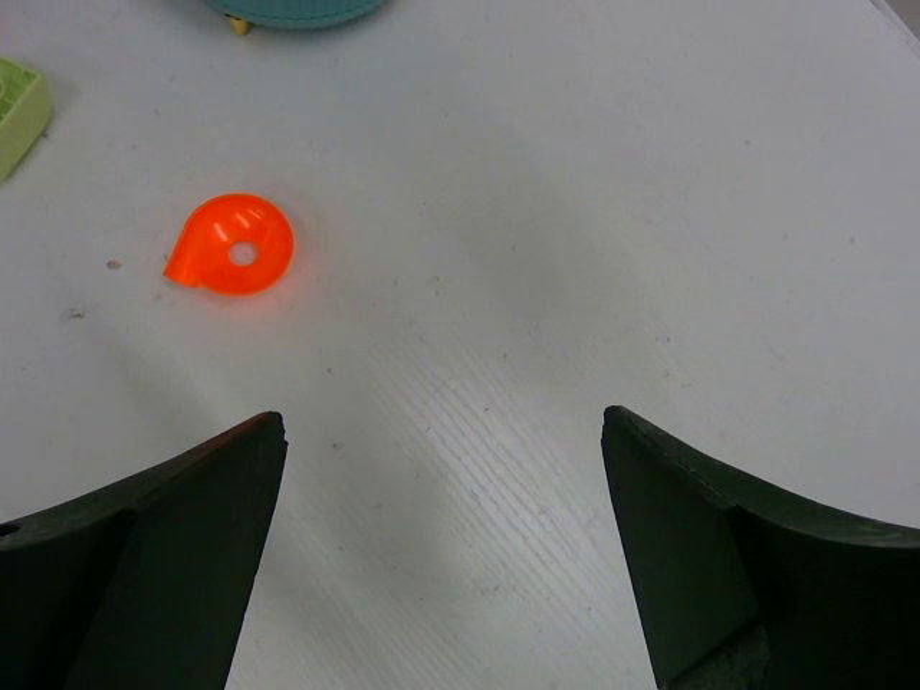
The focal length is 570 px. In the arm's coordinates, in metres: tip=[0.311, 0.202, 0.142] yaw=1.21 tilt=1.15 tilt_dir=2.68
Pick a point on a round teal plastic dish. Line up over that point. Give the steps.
Round teal plastic dish: at (295, 20)
Where the gripper would land: (399, 458)
Offset right in the image ≈ -0.058 m
Offset up in the image ≈ 0.206 m
Image right, in the arm's axes = (cos(yaw), sin(yaw)) = (cos(1.21), sin(1.21)) = (0.353, 0.936)
Image up, in the arm's axes = (-sin(yaw), cos(yaw)) = (-0.936, 0.353)
Move = offset right × image right + offset up × image up = -0.058 × (0.353, 0.936) + 0.206 × (-0.936, 0.353) = (-0.213, 0.018) m
Target = tip + move = (0.311, 0.202) + (-0.213, 0.018) = (0.098, 0.220) m
Length of the move = √((-0.213)² + 0.018²) = 0.214 m
Lined up before moving (within 0.02 m)? 0.214 ≥ 0.02, so no
